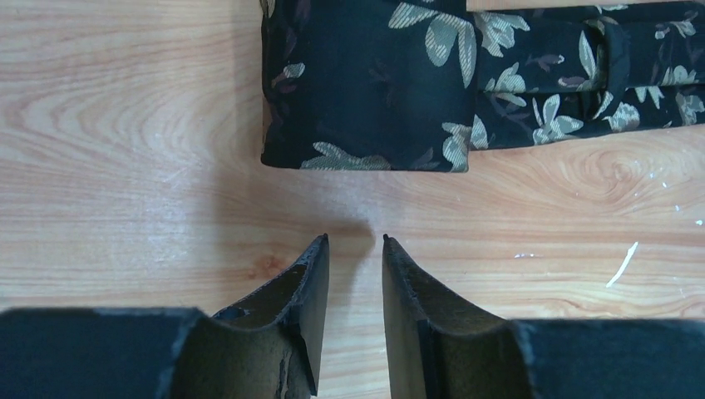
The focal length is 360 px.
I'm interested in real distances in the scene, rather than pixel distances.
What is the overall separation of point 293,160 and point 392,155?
3.0cm

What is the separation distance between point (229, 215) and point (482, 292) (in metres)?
0.129

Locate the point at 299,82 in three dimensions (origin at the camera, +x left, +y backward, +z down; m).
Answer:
(0.017, -0.104, -0.035)

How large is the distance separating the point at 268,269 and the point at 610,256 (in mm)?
198

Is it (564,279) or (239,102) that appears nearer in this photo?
(239,102)

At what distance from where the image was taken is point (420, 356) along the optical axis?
0.200 feet

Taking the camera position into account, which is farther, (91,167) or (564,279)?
(564,279)

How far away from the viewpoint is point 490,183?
17.7 cm

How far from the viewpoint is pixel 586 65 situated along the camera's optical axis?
16.4 centimetres

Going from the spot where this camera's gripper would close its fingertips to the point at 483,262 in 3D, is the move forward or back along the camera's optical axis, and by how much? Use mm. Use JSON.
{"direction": "forward", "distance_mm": 33}

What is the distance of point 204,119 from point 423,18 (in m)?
0.084

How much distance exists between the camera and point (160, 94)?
0.126 metres

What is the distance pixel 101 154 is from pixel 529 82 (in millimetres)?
173

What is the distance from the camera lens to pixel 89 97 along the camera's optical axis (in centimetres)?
12.0

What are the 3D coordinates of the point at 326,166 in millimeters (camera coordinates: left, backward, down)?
(10, -109, -11)

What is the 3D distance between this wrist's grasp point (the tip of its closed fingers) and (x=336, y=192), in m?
0.023

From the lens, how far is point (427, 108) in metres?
0.109

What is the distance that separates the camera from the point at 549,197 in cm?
19.1

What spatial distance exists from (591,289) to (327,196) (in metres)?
0.171

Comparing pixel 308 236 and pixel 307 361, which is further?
pixel 308 236

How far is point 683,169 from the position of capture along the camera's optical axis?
22.4 centimetres

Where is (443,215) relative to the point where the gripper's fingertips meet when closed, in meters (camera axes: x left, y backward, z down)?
(-0.041, -0.021, -0.011)

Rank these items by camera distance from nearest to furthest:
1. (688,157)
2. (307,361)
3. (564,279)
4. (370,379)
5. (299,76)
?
(307,361), (299,76), (370,379), (564,279), (688,157)

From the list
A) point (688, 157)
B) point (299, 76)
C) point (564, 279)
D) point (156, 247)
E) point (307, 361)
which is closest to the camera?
point (307, 361)

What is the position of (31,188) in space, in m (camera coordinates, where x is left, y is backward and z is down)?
(0.109, -0.118, -0.005)

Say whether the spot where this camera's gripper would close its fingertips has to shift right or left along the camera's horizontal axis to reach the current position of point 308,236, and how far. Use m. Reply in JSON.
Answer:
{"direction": "left", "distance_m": 0.020}

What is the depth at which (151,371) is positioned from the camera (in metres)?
0.031
